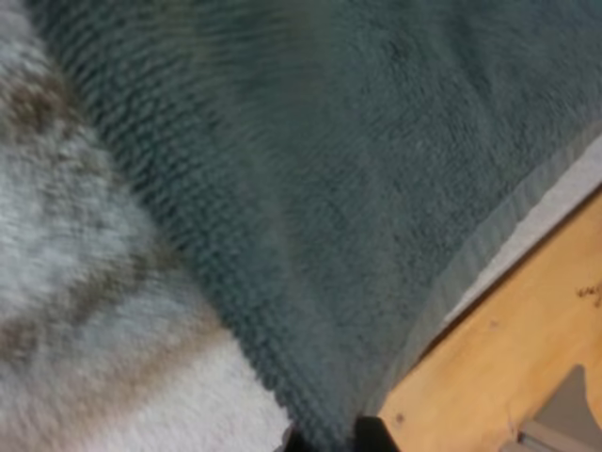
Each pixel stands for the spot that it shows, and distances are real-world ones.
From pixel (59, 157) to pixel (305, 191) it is 0.06m.
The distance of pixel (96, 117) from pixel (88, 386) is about 0.08m.
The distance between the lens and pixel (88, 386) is 0.15m.
